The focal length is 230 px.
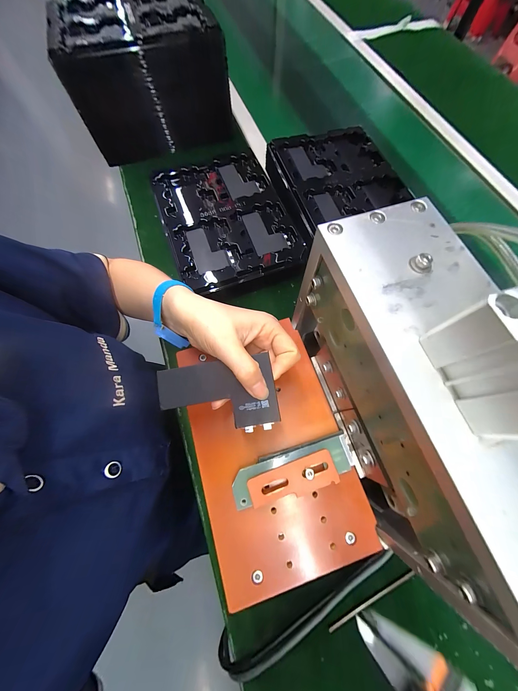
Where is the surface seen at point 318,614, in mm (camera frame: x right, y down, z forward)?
(66, 294, 261)

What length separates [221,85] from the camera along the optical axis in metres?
0.496

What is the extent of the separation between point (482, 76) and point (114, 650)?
1.454 metres

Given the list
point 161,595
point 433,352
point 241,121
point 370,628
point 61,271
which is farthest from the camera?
point 241,121

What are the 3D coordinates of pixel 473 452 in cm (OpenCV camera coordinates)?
(9.6, 4.7, 10.4)

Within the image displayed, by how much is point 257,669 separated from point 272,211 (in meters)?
0.610

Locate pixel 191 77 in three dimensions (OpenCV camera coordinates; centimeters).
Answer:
(-14.3, -57.7, 49.7)

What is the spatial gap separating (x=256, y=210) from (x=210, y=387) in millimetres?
360

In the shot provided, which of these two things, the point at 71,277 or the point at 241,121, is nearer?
the point at 71,277

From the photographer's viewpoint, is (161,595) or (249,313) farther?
(161,595)

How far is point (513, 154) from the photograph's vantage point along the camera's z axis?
1.904 feet

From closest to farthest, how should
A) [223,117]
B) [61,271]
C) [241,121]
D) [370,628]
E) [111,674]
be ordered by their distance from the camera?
[370,628] → [61,271] → [111,674] → [223,117] → [241,121]

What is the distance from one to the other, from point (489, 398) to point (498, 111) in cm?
96.6

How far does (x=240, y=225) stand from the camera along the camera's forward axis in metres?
0.415

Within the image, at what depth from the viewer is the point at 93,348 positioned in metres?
0.213

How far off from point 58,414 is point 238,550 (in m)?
0.180

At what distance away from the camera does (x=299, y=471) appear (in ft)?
0.695

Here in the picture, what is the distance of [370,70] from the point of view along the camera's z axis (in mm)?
641

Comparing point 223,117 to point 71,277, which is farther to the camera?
point 223,117

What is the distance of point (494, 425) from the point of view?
0.096m

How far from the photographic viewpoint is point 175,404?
198mm

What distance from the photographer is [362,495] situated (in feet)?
0.696

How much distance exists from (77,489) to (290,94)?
1.079m
